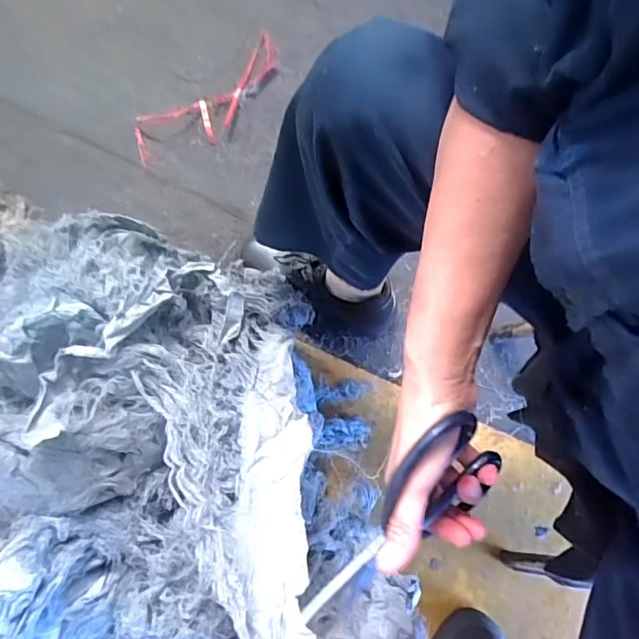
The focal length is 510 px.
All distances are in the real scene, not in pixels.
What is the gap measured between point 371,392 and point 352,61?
0.51m

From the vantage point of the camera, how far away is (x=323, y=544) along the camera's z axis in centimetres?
66.4

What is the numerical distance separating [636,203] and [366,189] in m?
0.22

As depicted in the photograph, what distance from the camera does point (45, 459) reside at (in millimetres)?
544

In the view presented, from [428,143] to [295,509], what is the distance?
329 mm

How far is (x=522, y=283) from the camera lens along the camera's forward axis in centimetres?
42.4

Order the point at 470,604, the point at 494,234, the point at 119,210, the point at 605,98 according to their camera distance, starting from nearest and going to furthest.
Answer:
the point at 605,98, the point at 494,234, the point at 470,604, the point at 119,210

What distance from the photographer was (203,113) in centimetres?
90.1

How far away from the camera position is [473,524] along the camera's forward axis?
378 mm

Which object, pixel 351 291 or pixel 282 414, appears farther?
pixel 351 291

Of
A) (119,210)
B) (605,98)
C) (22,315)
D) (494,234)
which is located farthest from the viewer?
(119,210)

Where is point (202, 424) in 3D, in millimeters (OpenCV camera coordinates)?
(-127, 114, 548)

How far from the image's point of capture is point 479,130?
297mm

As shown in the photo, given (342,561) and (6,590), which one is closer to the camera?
(6,590)

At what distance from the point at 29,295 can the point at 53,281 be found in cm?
4.2

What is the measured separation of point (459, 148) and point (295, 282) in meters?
0.46

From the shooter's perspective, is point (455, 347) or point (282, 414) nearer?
point (455, 347)

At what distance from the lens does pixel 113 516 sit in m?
0.59

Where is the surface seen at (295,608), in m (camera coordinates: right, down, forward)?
(-0.018, 0.217, 0.380)

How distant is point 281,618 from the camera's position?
384 millimetres

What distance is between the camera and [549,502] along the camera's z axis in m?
0.73

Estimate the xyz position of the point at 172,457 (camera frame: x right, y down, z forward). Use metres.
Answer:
(-0.145, 0.136, 0.498)

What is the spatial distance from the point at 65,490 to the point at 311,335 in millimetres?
400
